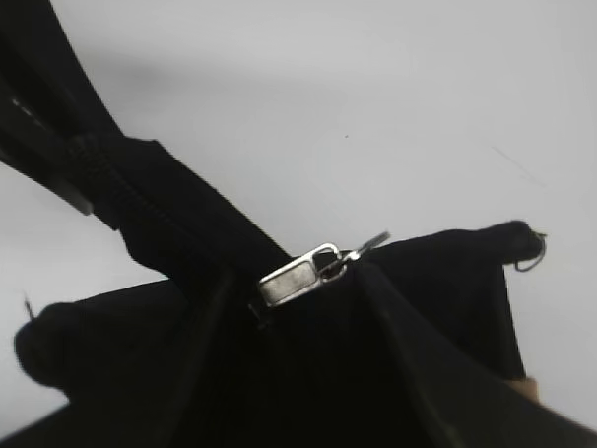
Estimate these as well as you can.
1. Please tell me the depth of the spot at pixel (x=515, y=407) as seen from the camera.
~6.6 cm
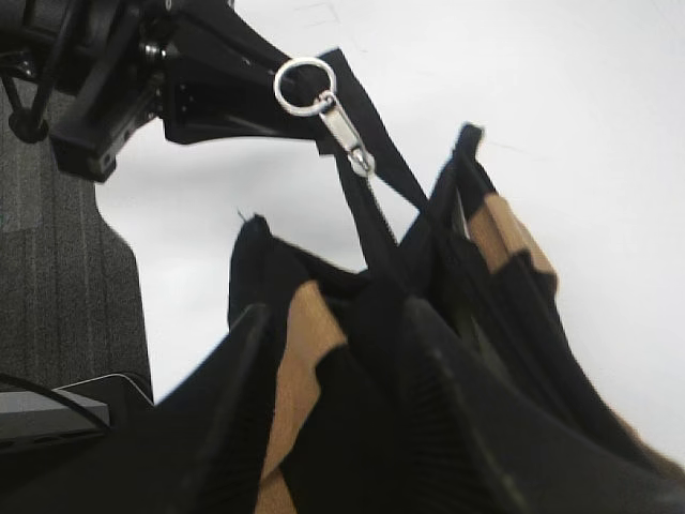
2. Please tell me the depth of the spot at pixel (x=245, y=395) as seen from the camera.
~8.8 cm
